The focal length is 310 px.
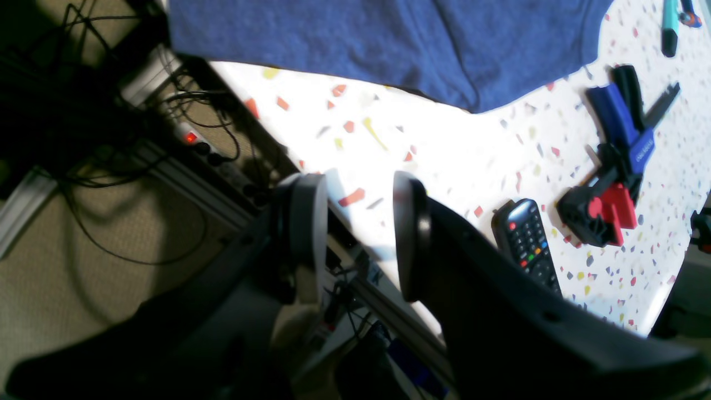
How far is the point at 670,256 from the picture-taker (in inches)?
18.05

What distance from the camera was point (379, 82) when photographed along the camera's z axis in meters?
0.218

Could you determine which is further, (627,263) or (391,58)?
(627,263)

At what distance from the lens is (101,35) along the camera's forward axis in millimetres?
705

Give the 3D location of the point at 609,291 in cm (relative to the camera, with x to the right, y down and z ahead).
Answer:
(33.3, 12.0, 39.8)

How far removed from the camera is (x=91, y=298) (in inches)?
30.81

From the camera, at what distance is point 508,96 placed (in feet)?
0.892

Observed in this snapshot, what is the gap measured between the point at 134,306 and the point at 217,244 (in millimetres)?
265

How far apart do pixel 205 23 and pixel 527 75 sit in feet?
0.880

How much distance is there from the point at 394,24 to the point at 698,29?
52.2 cm

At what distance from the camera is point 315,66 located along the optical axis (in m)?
0.196

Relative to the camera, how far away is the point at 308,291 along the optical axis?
0.091 metres

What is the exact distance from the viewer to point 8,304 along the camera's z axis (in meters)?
0.708

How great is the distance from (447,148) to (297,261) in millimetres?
203

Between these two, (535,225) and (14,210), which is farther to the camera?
(14,210)

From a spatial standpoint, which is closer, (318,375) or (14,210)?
(14,210)

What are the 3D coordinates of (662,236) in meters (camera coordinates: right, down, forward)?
(0.451, 0.053, 0.442)

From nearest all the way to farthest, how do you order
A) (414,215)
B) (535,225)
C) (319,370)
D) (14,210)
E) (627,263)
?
(414,215), (535,225), (627,263), (14,210), (319,370)

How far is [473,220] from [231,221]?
751 mm

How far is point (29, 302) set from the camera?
0.728 meters

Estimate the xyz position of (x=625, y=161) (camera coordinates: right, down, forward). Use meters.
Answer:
(0.298, -0.043, 0.335)

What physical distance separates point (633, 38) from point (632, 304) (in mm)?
356

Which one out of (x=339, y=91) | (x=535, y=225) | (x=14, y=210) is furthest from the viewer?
(x=14, y=210)
